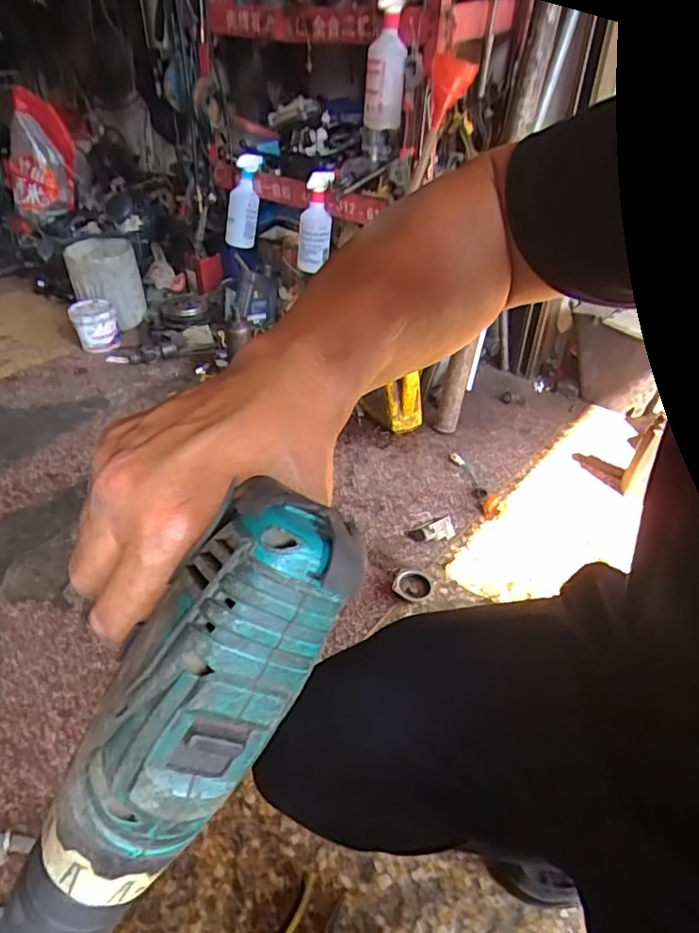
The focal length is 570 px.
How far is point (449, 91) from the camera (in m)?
1.03
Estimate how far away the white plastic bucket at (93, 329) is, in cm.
157.0
